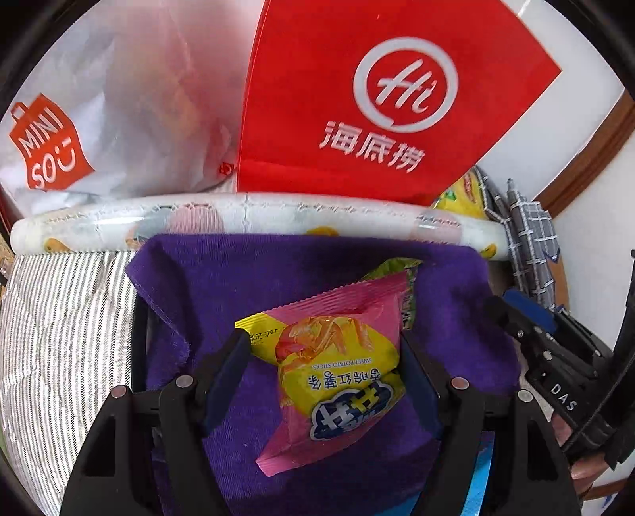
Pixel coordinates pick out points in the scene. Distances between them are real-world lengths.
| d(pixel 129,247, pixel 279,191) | 146 millimeters |
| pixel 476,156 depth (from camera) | 190 millimeters |
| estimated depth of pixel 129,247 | 149 millimeters |
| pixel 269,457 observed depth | 92 millimeters |
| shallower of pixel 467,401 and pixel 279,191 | pixel 467,401 |
